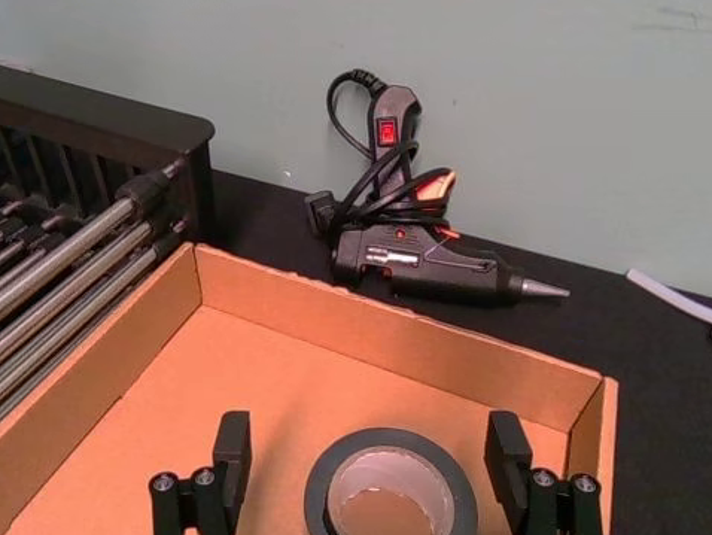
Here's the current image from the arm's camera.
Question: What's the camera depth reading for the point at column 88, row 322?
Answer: 24 cm

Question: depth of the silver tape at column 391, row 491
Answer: 23 cm

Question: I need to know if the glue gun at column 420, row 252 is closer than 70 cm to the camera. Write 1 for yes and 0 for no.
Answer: 1

